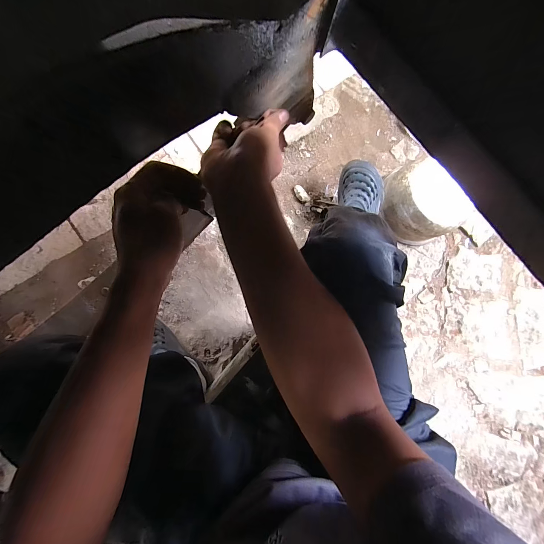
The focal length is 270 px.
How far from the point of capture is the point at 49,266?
0.73 metres

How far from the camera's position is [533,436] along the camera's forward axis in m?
0.78

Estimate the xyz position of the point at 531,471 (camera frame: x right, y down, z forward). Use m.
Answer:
(0.742, 0.569, 0.765)

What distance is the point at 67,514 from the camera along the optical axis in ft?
0.72

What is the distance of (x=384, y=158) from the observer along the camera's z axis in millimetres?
821

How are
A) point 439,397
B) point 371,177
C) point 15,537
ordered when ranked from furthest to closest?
1. point 439,397
2. point 371,177
3. point 15,537

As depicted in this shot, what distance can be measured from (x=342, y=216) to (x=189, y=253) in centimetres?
50.7

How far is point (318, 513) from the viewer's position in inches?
11.09

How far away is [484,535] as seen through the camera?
6.27 inches

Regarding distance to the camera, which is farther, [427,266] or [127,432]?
[427,266]

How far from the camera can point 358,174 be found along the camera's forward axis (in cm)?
68.3

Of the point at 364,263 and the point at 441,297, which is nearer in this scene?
the point at 364,263

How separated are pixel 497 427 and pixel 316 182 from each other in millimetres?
880

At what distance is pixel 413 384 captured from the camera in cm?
78.1

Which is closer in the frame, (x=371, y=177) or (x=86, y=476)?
(x=86, y=476)

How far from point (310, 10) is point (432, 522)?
15.53 inches

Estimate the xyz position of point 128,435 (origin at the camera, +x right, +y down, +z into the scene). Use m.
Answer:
(-0.139, 0.158, 0.262)

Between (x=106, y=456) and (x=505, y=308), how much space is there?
102.2 cm

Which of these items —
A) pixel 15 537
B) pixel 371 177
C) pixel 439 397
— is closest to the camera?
pixel 15 537

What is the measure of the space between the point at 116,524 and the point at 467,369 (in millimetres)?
891

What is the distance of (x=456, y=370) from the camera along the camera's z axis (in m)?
0.79

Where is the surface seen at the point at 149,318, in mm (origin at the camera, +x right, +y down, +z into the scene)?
(-117, 44, 261)

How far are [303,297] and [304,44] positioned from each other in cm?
24.8
